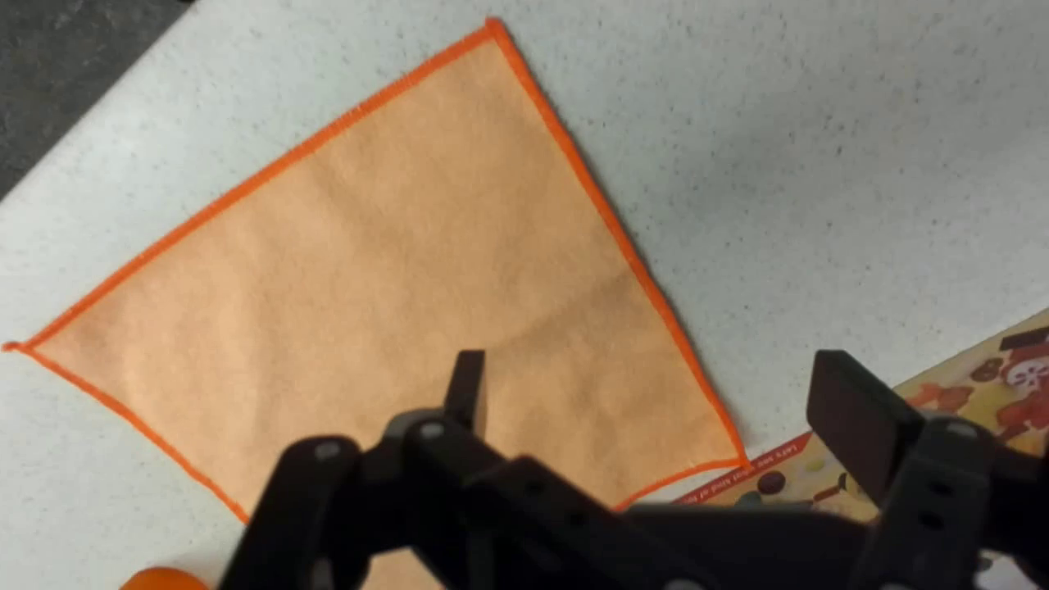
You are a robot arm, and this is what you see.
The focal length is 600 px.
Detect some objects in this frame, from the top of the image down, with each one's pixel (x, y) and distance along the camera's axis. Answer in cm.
orange cloth: [339, 288]; 29.5 cm
colorful printed snack package: [1000, 383]; 31.5 cm

